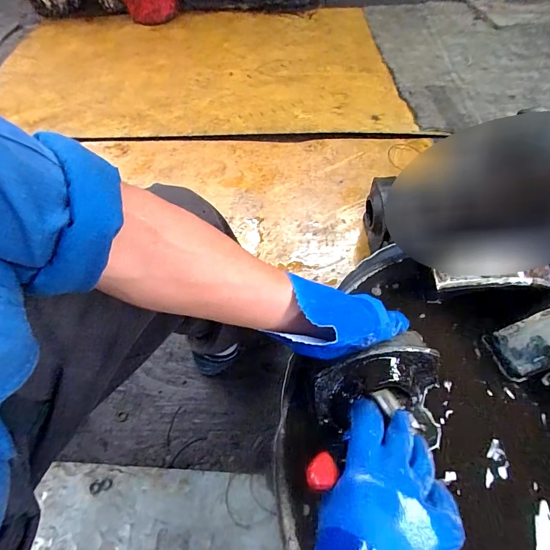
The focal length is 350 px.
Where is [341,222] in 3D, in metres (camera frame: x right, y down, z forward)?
(0.202, -0.161, 1.026)

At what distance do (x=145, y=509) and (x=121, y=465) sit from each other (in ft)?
0.308

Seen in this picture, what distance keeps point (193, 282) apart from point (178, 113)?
1.175 m

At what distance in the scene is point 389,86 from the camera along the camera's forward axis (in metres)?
1.329

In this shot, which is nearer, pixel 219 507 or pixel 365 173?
pixel 219 507

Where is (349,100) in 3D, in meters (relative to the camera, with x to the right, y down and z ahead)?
(0.287, -0.676, 1.272)

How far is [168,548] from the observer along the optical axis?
2.198 ft

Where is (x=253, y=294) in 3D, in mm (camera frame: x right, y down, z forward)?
(-20, 16, 338)

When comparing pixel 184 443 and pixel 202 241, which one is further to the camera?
pixel 184 443

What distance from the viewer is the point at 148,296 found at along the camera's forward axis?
316 mm

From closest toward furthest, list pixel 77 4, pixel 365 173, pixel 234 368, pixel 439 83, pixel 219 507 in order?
1. pixel 219 507
2. pixel 234 368
3. pixel 365 173
4. pixel 439 83
5. pixel 77 4

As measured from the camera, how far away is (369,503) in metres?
0.281

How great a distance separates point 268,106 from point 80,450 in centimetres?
115.9

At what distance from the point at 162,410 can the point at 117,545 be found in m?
0.224

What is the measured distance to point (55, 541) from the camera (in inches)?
27.09

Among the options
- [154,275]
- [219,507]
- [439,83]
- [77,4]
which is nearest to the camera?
[154,275]

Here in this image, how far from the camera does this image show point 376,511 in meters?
0.276

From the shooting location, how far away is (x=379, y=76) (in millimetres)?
1373

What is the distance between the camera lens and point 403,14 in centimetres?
154.2

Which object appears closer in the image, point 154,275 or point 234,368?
point 154,275

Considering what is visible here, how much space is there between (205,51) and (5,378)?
5.308 ft

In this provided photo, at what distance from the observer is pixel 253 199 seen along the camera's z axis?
107.9 centimetres

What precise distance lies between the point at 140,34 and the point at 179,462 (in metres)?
1.694
